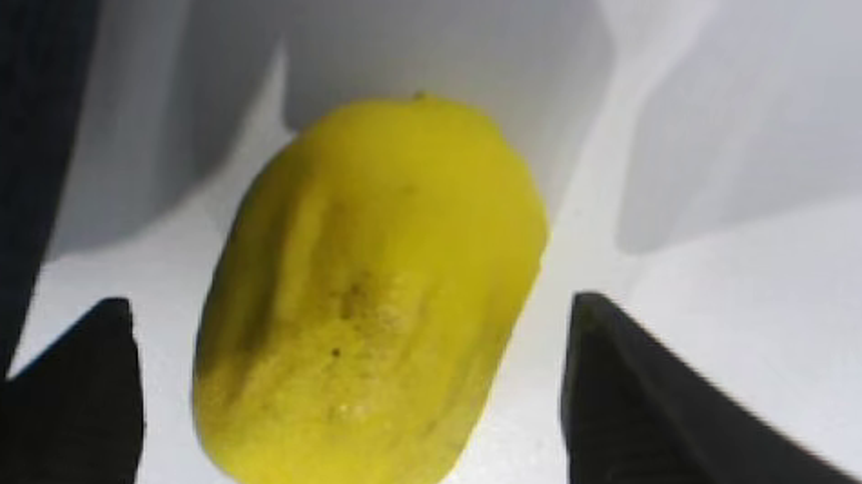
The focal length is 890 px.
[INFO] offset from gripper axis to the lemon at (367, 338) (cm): 0.3 right, 0.6 up
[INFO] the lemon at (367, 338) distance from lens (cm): 11.5
